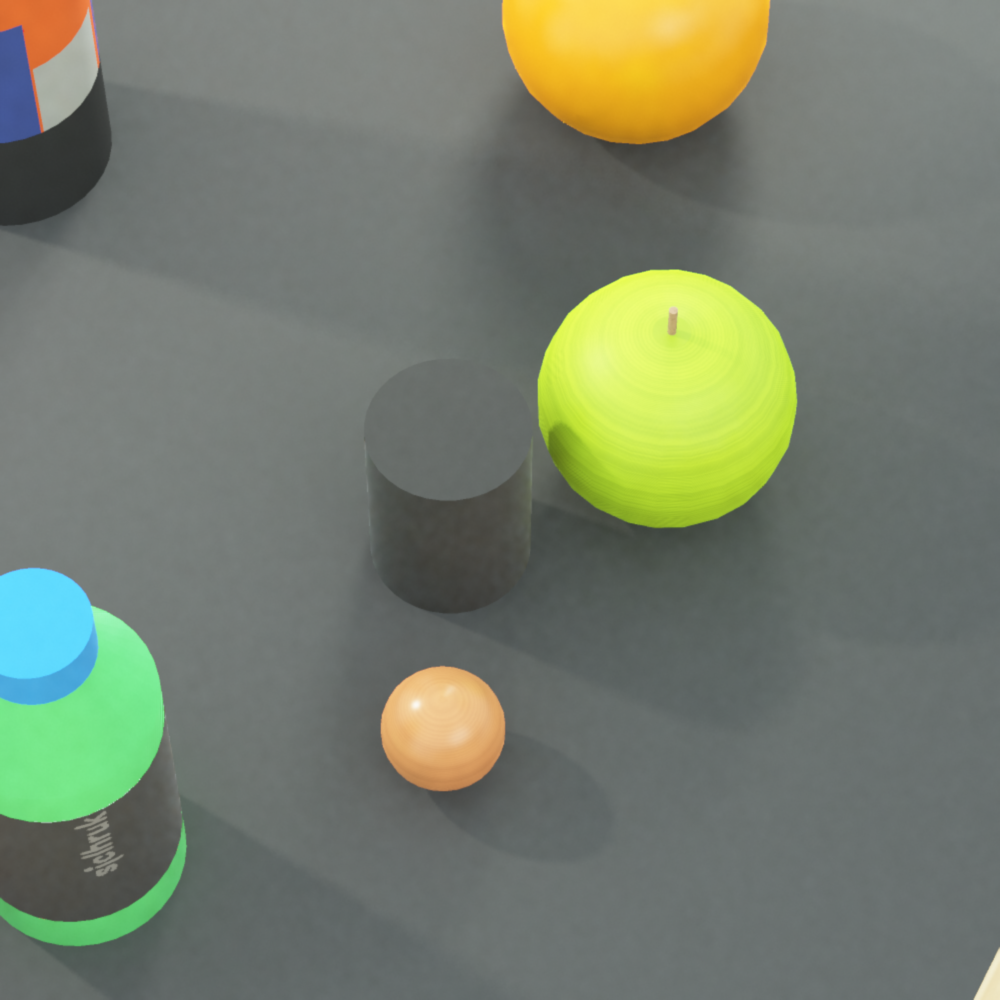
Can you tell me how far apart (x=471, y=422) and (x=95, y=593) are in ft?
0.401

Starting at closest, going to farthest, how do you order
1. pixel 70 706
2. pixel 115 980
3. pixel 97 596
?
pixel 70 706 < pixel 115 980 < pixel 97 596

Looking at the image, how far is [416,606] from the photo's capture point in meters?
0.963

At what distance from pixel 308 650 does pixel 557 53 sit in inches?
7.46

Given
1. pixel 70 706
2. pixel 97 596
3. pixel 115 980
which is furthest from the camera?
pixel 97 596

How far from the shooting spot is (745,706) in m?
0.947

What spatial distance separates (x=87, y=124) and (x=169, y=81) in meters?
0.052

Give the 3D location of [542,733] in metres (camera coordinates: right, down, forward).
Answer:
(0.012, 0.063, 0.943)

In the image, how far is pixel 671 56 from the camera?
995mm

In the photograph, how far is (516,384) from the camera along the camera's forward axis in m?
1.003

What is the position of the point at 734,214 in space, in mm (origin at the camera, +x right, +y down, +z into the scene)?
(70, -85, 1035)

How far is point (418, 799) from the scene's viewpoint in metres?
0.932

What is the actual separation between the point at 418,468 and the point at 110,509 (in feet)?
0.359

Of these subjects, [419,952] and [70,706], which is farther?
[419,952]

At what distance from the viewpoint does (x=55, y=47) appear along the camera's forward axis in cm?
97.6

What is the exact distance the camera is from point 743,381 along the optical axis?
93.1cm

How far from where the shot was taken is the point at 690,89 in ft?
3.293

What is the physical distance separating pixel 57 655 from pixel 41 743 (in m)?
0.027

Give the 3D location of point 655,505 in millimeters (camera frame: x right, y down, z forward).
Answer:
(42, 1, 940)

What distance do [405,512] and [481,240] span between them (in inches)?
5.32

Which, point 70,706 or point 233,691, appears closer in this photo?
point 70,706

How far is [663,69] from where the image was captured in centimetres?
99.7
